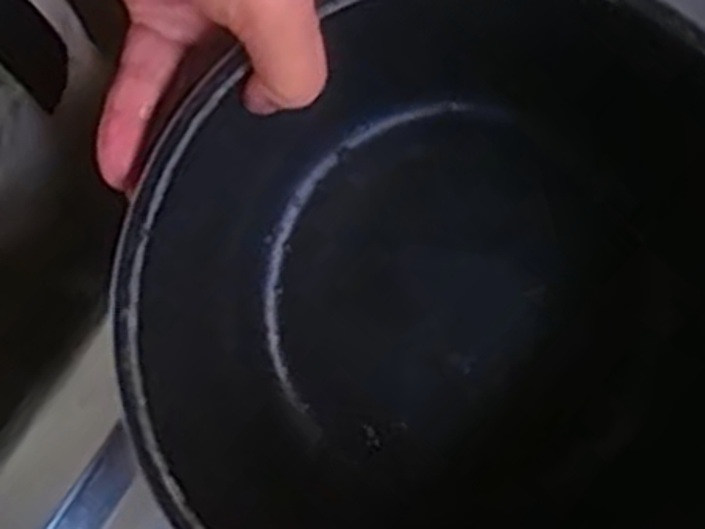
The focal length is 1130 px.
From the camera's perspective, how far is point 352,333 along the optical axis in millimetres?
526

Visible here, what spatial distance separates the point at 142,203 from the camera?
1.184ft

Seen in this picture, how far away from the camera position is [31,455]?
58.1 centimetres

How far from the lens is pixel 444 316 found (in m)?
0.519

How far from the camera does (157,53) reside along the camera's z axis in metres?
0.378

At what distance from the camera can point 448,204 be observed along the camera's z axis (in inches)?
20.11

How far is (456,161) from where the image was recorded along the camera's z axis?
505 mm

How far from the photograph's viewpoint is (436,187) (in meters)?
0.510

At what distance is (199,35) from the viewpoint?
0.381 m
